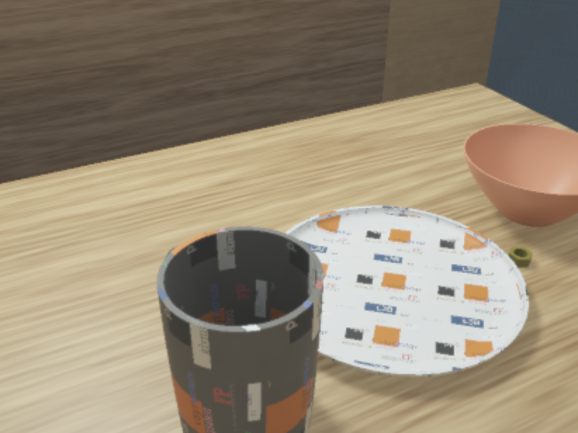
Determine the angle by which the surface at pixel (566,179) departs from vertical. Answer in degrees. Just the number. 39
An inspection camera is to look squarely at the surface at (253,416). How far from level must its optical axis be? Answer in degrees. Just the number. 3
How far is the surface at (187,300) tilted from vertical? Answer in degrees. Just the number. 2
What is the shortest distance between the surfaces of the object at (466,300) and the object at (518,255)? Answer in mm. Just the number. 9
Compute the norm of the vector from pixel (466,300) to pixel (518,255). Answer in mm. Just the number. 77
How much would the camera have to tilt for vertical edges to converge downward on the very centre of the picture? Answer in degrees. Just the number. 57
